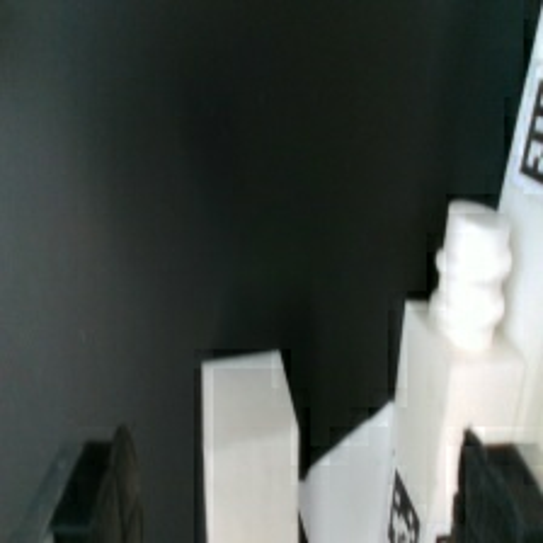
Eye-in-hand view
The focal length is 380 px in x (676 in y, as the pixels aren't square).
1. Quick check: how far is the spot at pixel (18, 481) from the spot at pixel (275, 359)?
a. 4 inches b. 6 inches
a.
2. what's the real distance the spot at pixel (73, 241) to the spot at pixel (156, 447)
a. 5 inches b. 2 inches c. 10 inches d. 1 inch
b.
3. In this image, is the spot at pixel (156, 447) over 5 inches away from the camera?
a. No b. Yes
b.
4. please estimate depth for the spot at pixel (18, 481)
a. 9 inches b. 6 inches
b.
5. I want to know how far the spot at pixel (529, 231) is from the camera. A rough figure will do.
6 inches
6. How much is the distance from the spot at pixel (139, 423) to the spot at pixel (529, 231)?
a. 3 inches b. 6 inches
b.
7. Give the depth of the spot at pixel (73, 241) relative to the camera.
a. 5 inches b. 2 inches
a.
